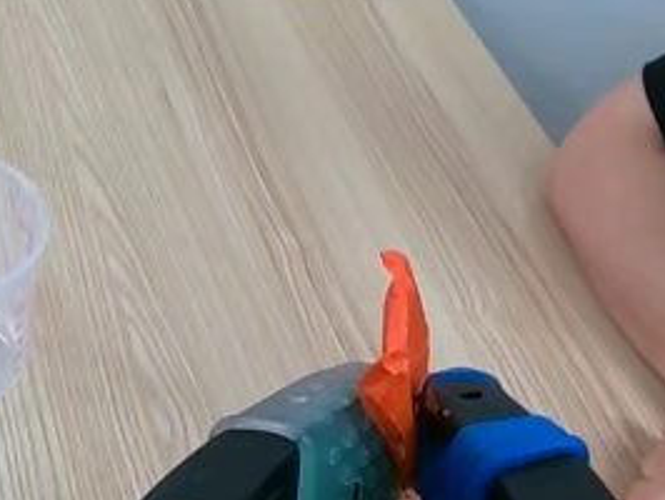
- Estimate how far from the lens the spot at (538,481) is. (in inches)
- Close to 3.7 inches.
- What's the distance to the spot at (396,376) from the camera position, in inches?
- The spot at (396,376) sits about 4.7 inches away.
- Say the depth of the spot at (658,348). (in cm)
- 52.4 centimeters.
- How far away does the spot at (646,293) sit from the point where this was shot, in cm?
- I'd estimate 53.2 centimeters.
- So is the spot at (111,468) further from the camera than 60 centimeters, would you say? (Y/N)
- N
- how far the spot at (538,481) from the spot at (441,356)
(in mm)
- I'd say 433 millimeters.
